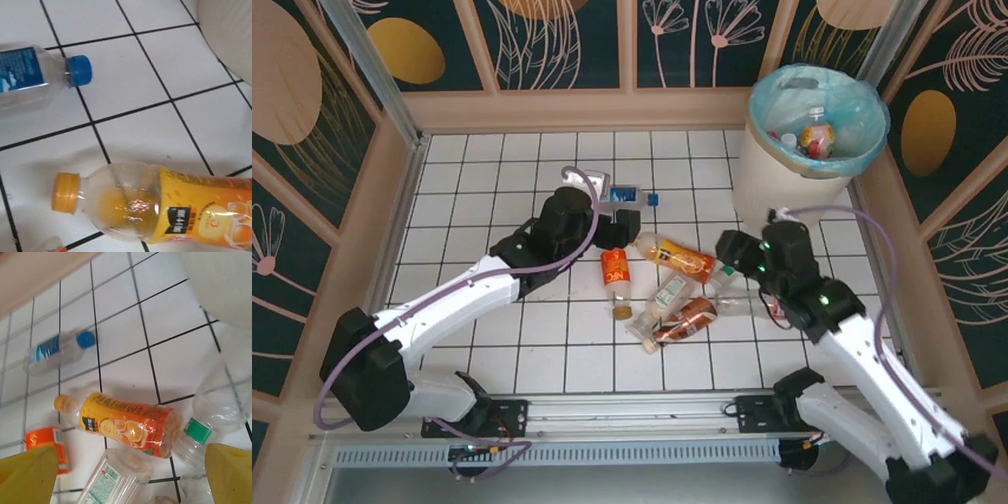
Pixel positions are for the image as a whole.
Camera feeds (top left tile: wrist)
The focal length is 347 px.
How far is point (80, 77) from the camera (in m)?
0.338
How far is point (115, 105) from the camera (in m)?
0.372
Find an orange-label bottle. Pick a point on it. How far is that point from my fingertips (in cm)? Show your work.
Where the fingertips would meet: at (123, 206), depth: about 9.4 cm
Orange-label bottle: at (172, 206), depth: about 26.5 cm
Ahead = object depth - fingertip depth = 26.5 - 9.4 = 17.1 cm
Right of the fingertips: about 4.0 cm
Down from the fingertips: about 6.2 cm
Straight-line distance = sqrt(ahead^2 + right^2 + down^2) = sqrt(17.1^2 + 4.0^2 + 6.2^2) = 18.6 cm
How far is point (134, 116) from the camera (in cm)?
37.1
